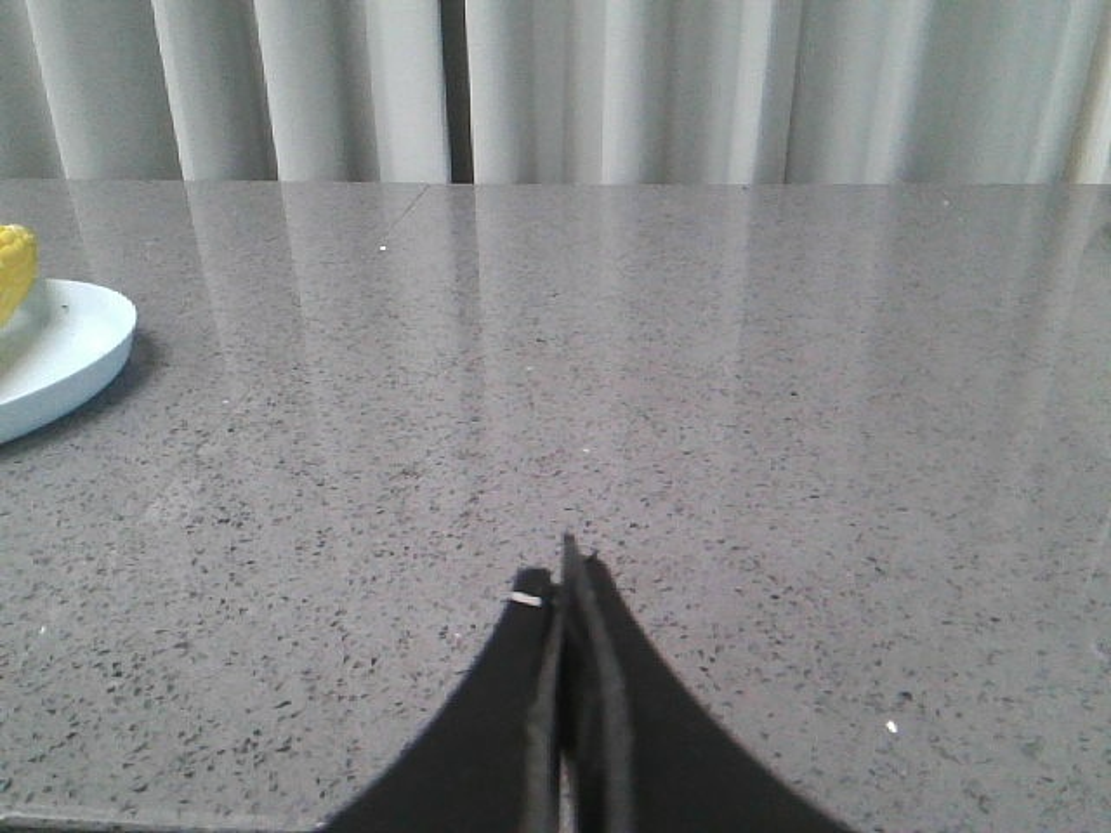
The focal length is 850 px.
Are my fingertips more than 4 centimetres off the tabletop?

Yes.

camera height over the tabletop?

It's 16.3 centimetres up.

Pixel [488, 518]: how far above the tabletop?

Its height is 0.0 centimetres.

